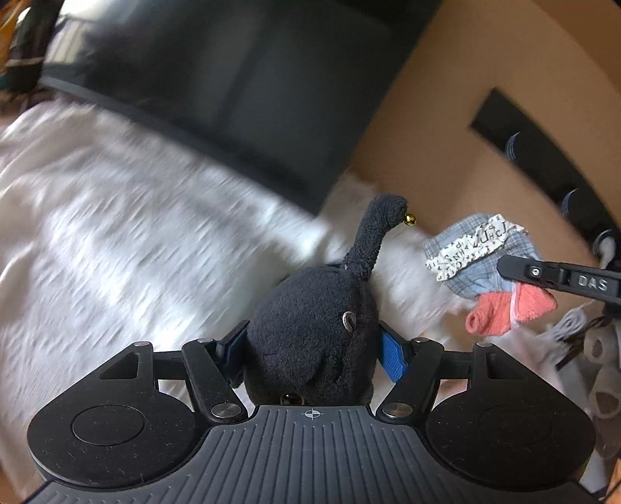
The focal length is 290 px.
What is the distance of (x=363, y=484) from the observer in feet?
0.13

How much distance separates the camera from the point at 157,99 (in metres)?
0.34

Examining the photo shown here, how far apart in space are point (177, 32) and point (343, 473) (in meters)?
0.47

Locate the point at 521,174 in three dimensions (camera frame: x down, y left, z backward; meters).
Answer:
(-0.136, -0.339, -0.369)

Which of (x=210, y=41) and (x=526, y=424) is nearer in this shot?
(x=526, y=424)

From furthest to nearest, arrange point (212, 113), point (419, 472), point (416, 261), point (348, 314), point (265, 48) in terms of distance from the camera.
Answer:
1. point (416, 261)
2. point (212, 113)
3. point (265, 48)
4. point (348, 314)
5. point (419, 472)

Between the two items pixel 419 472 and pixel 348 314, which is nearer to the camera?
pixel 419 472

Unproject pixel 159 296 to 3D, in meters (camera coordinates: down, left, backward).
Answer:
(0.037, 0.146, -0.249)

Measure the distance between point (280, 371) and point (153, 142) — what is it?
0.43 m

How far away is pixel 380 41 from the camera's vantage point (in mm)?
257

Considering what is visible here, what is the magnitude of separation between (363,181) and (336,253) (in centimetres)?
13.2

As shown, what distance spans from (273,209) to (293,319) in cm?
32.5

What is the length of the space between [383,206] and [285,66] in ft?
0.87

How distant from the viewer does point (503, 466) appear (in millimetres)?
37

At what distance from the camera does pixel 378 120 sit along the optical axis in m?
0.40

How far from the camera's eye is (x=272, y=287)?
1.113ft

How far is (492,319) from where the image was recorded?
202 millimetres

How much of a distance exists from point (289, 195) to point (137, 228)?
0.19 meters

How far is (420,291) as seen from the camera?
0.44m

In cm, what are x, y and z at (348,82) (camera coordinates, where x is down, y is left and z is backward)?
(-20.1, -4.1, -28.7)

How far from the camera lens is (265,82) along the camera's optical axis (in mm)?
304

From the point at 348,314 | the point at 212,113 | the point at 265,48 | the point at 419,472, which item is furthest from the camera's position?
the point at 212,113

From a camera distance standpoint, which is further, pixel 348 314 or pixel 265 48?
pixel 265 48
